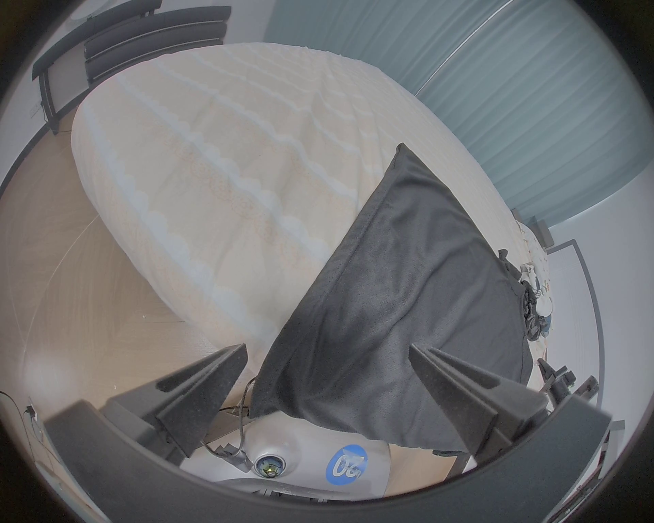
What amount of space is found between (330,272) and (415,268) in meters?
0.10

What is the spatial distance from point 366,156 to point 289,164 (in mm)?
118

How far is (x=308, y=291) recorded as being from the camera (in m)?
0.13

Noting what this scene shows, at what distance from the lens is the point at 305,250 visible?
14.0cm

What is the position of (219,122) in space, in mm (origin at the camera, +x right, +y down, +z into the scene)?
(-115, -149, 141)

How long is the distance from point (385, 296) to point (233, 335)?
0.13 m

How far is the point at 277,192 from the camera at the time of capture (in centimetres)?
14.5

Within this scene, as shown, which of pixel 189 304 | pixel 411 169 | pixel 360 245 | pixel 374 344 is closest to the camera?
pixel 189 304

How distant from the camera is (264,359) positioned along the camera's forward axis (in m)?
0.11

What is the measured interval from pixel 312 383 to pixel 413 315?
0.11 metres

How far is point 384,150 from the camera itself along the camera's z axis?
0.25m

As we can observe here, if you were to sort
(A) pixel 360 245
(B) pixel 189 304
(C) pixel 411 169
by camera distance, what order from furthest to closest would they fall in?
(C) pixel 411 169 > (A) pixel 360 245 > (B) pixel 189 304

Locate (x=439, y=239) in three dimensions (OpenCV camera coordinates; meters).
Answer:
(0.161, -0.031, 0.225)

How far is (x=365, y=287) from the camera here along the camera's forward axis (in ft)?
0.48

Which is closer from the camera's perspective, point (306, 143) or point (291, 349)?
point (291, 349)

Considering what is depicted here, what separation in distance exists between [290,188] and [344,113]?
0.21m

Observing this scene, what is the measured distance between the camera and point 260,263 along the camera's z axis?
0.402 feet

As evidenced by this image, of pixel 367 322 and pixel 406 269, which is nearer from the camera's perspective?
pixel 367 322

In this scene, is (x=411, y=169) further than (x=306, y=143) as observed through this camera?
Yes

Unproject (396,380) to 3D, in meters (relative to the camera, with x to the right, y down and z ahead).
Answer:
(0.062, 0.106, 0.132)

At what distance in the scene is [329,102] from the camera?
9.39 inches

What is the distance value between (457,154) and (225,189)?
2.876ft

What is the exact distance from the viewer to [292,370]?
111 millimetres
